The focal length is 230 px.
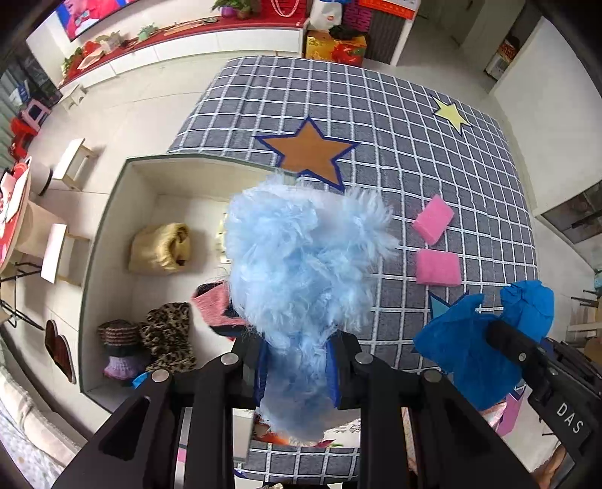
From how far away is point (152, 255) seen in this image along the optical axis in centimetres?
23.2

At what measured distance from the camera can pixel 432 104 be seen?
14.73 inches

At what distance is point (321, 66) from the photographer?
0.380 m

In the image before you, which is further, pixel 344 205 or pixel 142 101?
pixel 142 101

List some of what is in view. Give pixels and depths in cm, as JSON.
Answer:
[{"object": "box", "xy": [112, 210], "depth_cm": 19.6}]

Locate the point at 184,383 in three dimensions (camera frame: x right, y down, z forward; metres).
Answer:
(-0.039, 0.045, 0.066)

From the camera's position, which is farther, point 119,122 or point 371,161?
point 119,122

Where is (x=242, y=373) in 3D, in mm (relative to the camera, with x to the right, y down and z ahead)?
(-19, 42, 74)

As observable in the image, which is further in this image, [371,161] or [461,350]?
[371,161]

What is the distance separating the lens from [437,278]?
267 millimetres

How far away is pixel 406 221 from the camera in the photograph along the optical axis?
30.7 centimetres

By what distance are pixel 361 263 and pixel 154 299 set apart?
28.0 cm

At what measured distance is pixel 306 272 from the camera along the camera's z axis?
8.5 centimetres

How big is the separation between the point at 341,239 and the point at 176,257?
0.224 m

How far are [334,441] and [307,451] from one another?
0.090 metres

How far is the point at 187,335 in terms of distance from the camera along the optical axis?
0.251 m

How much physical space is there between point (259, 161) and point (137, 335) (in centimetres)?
28.2

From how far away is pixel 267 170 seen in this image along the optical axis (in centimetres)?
21.2
